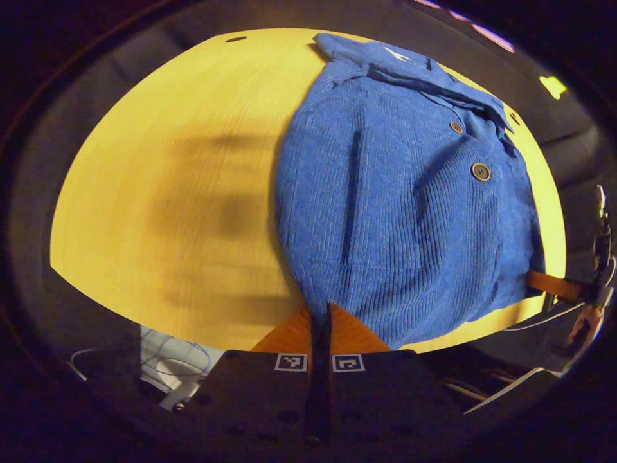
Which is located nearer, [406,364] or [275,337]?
[406,364]

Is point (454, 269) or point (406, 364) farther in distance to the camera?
point (454, 269)

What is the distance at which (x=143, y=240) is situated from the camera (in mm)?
134

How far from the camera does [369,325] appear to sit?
11.9 centimetres

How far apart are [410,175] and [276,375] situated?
17.5 cm

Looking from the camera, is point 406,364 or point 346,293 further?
point 346,293

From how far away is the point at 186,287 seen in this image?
0.429 feet

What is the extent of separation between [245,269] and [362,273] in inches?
3.13

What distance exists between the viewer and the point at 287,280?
0.446 feet

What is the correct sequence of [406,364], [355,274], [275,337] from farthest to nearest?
1. [355,274]
2. [275,337]
3. [406,364]

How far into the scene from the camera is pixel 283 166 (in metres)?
0.14

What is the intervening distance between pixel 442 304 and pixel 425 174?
0.12m

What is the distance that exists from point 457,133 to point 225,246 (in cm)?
27.7

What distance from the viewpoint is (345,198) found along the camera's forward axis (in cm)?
14.2

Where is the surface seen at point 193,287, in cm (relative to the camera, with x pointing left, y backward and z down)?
(8.6, -13.1, 4.6)

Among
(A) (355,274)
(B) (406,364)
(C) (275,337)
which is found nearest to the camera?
(B) (406,364)

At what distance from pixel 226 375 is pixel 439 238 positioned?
0.16m

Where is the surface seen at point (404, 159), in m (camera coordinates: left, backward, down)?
(-0.081, -0.151, -0.070)

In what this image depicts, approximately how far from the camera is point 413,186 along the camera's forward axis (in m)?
0.14

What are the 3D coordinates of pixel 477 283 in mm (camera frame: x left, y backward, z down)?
(-137, -119, 48)

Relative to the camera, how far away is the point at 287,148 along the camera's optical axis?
147mm

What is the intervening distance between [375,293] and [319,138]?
0.462 ft

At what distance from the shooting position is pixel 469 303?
119mm
